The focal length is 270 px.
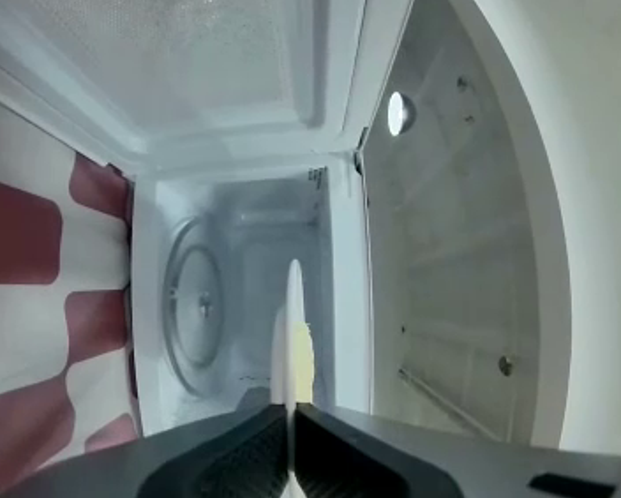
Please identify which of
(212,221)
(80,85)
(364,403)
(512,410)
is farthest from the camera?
(512,410)

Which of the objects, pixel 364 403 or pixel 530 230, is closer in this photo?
pixel 364 403

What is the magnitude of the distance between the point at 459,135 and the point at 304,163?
3.975m

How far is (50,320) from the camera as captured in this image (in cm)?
14.6

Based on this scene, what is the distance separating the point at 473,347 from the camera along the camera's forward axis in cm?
315.4

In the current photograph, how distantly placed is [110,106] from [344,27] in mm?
165

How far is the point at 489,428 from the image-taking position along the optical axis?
2.577 metres

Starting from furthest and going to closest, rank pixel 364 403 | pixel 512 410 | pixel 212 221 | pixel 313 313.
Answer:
pixel 512 410 → pixel 313 313 → pixel 212 221 → pixel 364 403

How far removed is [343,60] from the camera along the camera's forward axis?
5.30 inches

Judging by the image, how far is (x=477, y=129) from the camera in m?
2.960

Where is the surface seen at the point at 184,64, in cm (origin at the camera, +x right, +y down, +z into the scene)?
(-7.3, -11.4, 13.5)

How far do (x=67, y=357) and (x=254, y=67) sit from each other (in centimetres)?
26.0

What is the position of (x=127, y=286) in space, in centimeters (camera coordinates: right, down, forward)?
(-19.8, 3.9, 24.9)

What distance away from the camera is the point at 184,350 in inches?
10.62

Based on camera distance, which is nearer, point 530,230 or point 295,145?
point 295,145

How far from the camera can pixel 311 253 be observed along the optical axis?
0.493m

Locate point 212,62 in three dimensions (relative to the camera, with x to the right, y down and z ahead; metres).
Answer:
(-0.056, -0.114, 0.138)

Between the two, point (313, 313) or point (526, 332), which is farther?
point (526, 332)

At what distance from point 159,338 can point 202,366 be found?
107 millimetres

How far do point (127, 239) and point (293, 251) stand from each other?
29.5cm

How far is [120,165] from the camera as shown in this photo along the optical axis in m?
0.213

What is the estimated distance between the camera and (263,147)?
0.728ft

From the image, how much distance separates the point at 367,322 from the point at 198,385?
232mm
